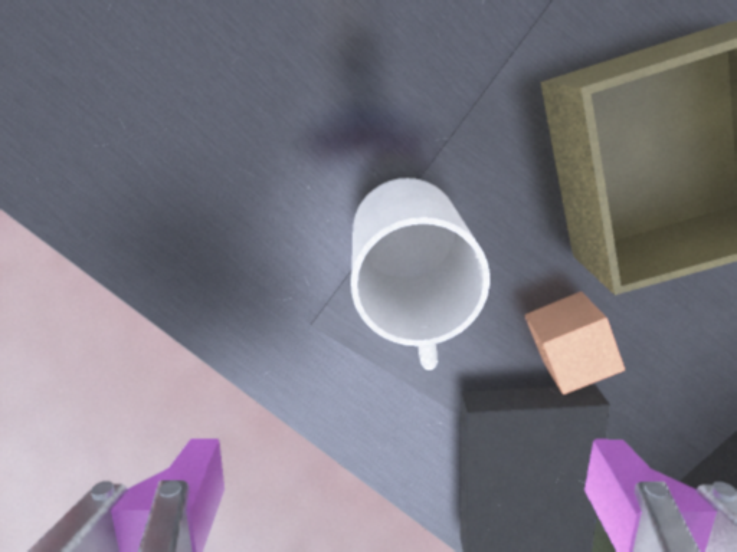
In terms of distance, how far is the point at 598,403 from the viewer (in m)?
0.418

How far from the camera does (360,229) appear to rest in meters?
0.331

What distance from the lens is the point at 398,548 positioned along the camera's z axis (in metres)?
0.989

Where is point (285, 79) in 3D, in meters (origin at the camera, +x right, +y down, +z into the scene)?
(-0.053, -0.127, 0.358)

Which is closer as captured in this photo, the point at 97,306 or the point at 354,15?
the point at 354,15

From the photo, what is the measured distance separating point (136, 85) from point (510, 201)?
260mm

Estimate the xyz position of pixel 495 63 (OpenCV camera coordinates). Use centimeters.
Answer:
(8.2, -13.6, 35.6)

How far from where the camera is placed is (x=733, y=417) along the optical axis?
45.7cm

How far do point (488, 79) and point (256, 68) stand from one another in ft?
0.490

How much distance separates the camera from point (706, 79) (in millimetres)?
356

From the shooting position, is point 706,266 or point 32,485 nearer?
point 706,266

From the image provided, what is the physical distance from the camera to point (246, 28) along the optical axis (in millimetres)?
346

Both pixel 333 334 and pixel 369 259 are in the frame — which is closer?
pixel 369 259

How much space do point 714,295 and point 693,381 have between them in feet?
0.247

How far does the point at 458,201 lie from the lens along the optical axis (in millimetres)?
386

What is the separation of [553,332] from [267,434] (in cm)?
67.8

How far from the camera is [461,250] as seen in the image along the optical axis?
1.196 ft
